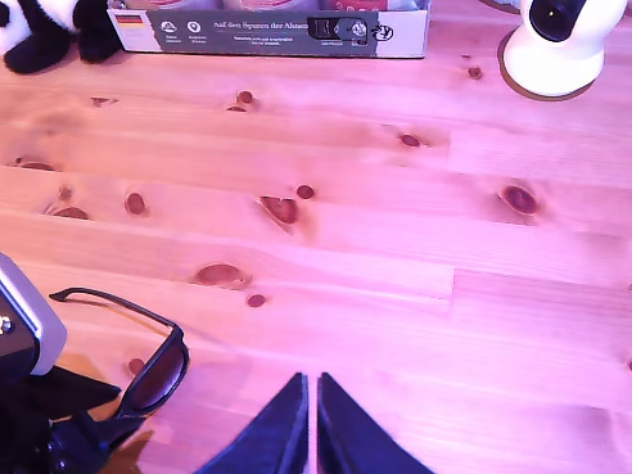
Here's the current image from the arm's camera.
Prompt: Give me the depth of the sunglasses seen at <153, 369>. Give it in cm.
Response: Maybe 40.1 centimeters.

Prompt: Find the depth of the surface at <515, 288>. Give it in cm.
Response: 44.5 centimeters, roughly.

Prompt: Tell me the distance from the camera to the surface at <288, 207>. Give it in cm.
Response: Estimated at 50.0 centimeters.

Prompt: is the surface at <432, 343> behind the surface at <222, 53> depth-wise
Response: No.

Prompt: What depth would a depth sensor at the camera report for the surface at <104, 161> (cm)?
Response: It's roughly 54.3 centimeters from the lens.

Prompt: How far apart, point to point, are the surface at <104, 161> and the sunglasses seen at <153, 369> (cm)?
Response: The distance is about 23.1 centimeters.

